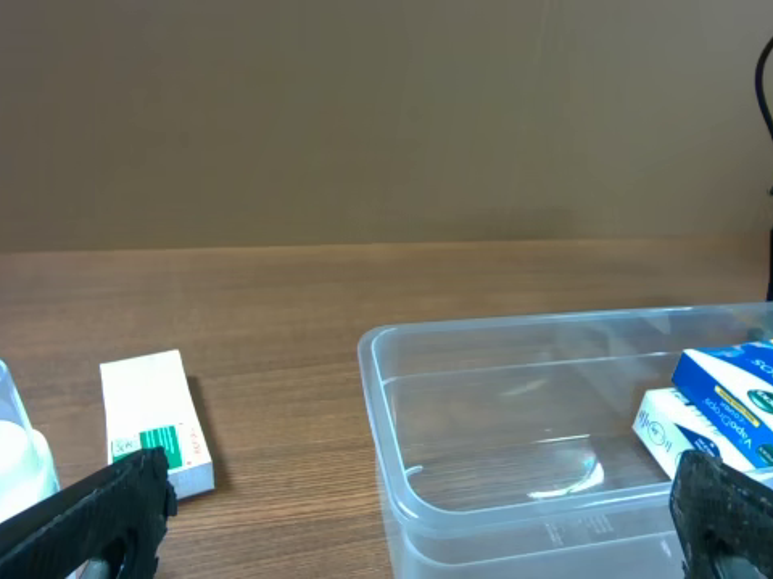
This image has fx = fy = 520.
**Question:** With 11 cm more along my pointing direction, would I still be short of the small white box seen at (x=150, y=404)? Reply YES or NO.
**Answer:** YES

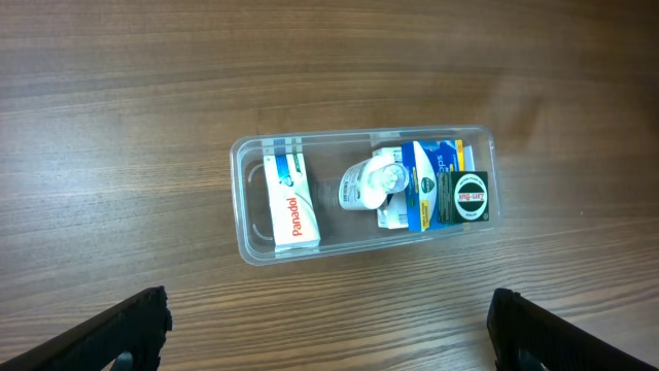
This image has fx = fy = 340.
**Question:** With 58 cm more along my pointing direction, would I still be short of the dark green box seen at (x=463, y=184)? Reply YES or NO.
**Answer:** NO

